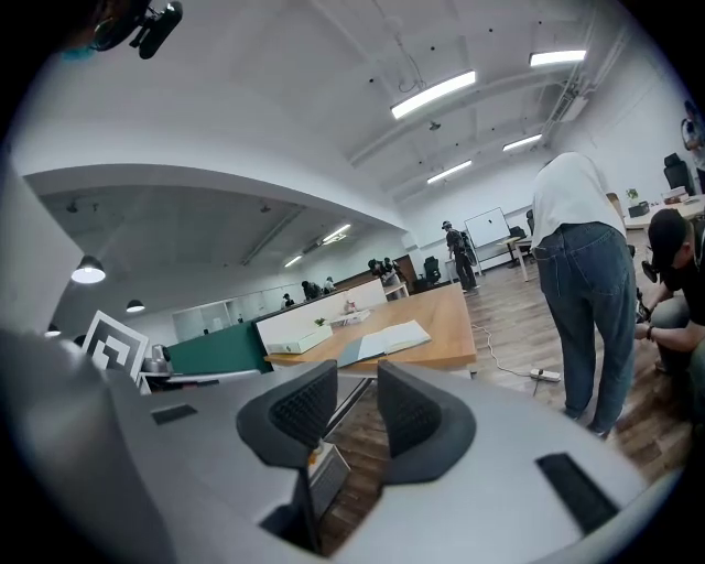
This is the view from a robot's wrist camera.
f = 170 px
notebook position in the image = (386, 342)
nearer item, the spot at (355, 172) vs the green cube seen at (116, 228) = Not in this picture.
